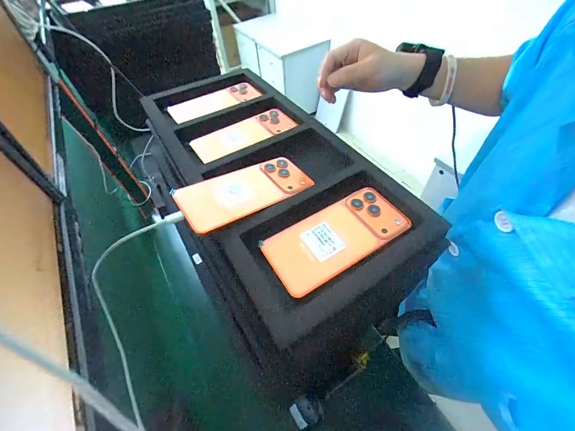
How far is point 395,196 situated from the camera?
0.327 m

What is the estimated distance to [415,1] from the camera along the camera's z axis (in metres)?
0.361

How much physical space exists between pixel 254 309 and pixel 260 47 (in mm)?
1923

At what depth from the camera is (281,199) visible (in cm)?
31.9

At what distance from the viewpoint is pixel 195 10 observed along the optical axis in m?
0.967

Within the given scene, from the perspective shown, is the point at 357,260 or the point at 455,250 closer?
the point at 357,260

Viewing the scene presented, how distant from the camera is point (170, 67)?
3.449 ft

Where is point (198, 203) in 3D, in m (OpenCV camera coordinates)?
(-0.101, -0.014, 0.297)

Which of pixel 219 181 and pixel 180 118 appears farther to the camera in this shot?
pixel 180 118

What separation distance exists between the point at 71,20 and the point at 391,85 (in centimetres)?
105.0

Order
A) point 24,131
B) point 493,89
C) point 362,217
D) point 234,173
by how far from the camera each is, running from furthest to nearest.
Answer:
point 24,131
point 493,89
point 234,173
point 362,217

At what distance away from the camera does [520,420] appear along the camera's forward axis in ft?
0.692

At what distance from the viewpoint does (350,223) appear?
1.001 ft

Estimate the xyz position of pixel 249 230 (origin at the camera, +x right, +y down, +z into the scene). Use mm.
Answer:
(-43, 17, 294)

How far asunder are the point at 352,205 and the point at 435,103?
0.251m

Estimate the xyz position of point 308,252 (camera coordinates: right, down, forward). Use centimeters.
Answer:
(2.3, 4.0, 28.4)

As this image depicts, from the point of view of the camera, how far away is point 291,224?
12.09 inches

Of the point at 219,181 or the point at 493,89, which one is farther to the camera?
the point at 493,89

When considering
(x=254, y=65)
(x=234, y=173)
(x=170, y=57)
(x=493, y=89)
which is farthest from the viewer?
(x=254, y=65)

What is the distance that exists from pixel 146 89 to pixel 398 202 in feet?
3.823

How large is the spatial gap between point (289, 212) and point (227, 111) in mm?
241

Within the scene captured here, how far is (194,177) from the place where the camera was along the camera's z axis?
1.186 ft

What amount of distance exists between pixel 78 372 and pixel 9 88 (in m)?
0.969
